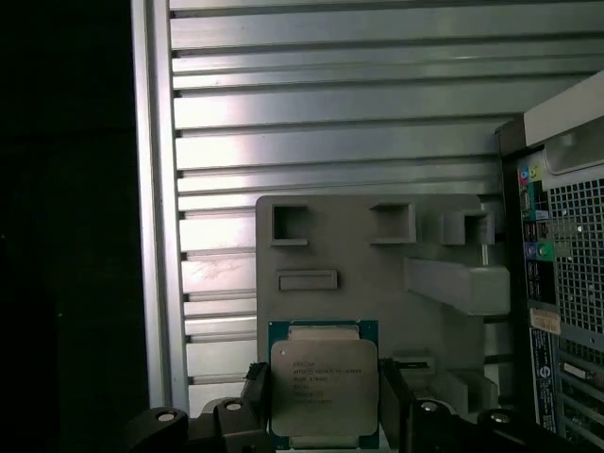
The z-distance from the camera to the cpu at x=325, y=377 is fifteen centimetres.
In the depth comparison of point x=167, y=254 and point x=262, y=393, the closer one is point x=262, y=393.
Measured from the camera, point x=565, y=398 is thirty-two centimetres away.
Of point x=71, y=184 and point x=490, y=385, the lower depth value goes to point x=490, y=385.
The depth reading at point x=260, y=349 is thirty-five centimetres.
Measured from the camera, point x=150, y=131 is thirty-six centimetres away.
